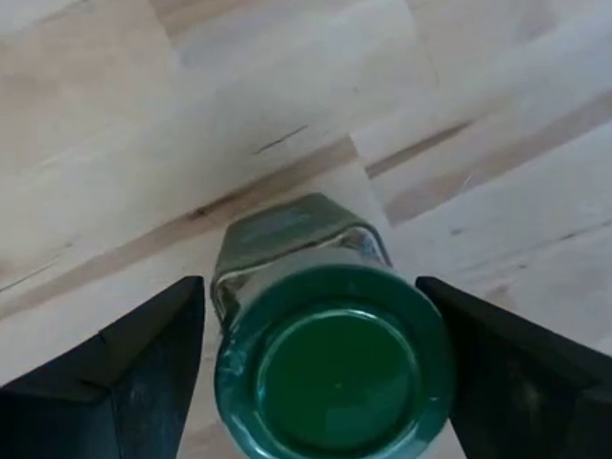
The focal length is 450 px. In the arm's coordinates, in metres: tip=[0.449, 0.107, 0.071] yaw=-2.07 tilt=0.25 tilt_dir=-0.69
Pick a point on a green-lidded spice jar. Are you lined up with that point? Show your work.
Green-lidded spice jar: pixel (334, 363)
Where the gripper would land: (313, 295)
Error right in the picture ≈ 0.000 m
Error up in the picture ≈ -0.004 m
Picture right, in the arm's axes = (cos(yaw), sin(yaw)) = (cos(-2.07), sin(-2.07)) = (-0.479, -0.878)
Picture up, in the arm's axes = (-sin(yaw), cos(yaw)) = (0.878, -0.479)
Move = error right × picture right + error up × picture up = 0.000 × (-0.479, -0.878) + (-0.004) × (0.878, -0.479) = (-0.004, 0.002) m
Target = tip + move = (0.449, 0.107) + (-0.004, 0.002) = (0.445, 0.109) m
Distance to move = √((-0.004)² + 0.002²) = 0.004 m
Lined up (within 0.02 m)? 0.004 < 0.02, so yes
